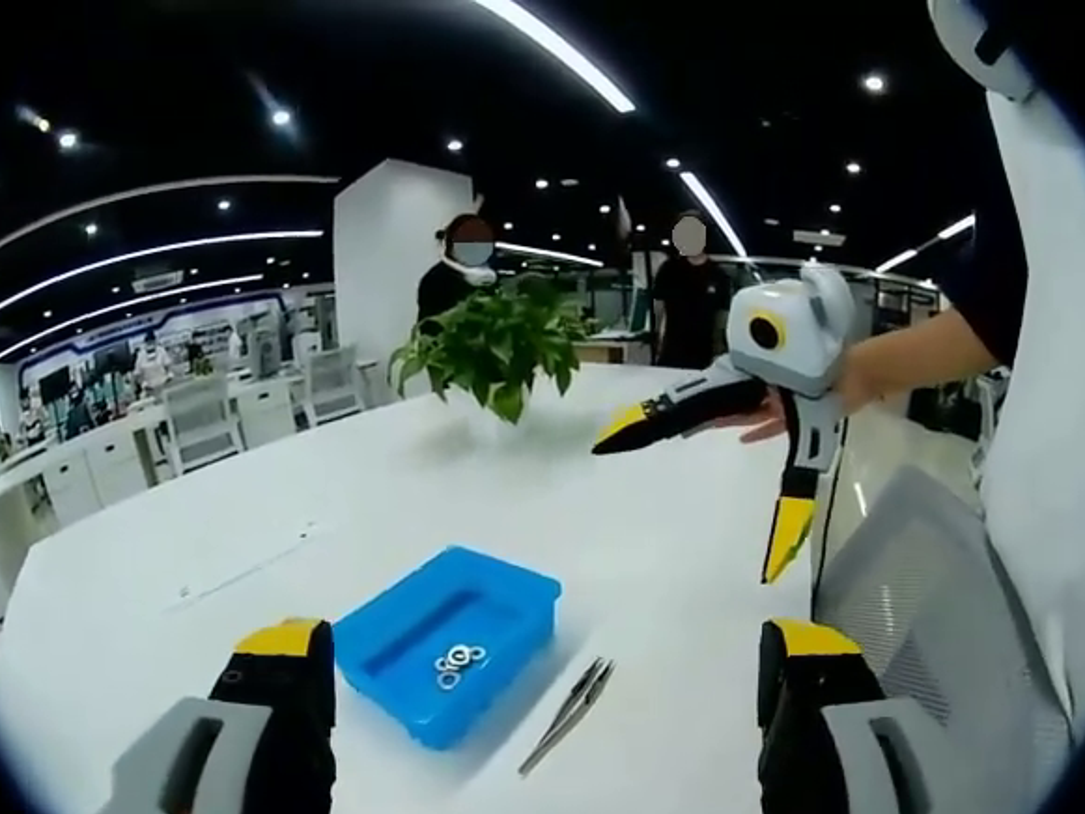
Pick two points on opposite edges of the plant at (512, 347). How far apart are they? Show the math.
True size ≈ 33.9 cm
Opposite edges: (434, 390), (580, 310)
Size in pixels = √((580 − 434)² + (390 − 310)²) = 166 px
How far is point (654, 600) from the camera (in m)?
0.351
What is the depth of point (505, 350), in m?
0.643
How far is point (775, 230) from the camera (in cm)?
407.8
